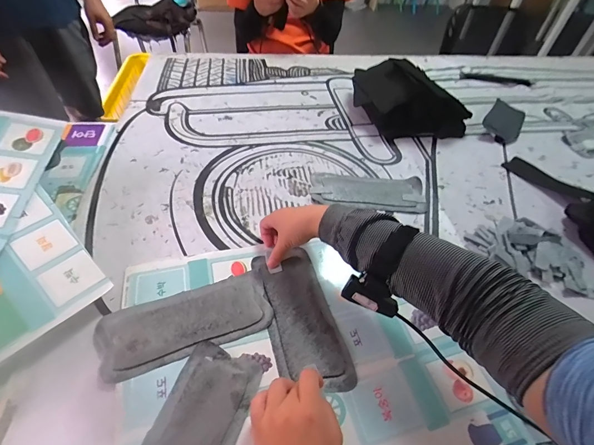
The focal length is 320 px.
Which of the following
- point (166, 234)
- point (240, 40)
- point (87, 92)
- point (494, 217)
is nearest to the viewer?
point (166, 234)

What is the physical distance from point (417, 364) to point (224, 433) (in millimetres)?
266

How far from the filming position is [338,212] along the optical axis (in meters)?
0.45

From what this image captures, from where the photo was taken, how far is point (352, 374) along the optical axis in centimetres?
43.1

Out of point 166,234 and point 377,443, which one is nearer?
point 377,443

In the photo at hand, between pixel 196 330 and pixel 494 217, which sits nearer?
pixel 196 330

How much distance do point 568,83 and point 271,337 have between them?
4.544ft

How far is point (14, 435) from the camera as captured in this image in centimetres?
36.4

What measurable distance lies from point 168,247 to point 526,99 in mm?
1180

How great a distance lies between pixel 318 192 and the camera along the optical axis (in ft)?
2.20

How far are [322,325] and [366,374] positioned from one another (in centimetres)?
8.6

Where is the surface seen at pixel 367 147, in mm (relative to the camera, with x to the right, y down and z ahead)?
(175, -186, 806)

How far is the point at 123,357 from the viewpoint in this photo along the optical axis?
414mm

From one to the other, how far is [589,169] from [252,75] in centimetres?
95.7

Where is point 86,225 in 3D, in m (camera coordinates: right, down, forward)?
(-0.368, 0.005, 0.566)

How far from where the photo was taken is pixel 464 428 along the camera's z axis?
39.9 cm

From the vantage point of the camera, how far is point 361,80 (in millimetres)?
889

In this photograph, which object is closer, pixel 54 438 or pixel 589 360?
pixel 589 360

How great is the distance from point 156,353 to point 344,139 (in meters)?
0.62

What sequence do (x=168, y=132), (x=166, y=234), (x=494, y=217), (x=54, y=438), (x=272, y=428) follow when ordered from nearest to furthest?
1. (x=272, y=428)
2. (x=54, y=438)
3. (x=166, y=234)
4. (x=494, y=217)
5. (x=168, y=132)

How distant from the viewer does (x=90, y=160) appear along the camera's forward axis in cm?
69.3

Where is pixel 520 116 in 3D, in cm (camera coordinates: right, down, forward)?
(67.5, -32.0, 97.9)

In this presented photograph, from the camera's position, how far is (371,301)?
41.5 centimetres
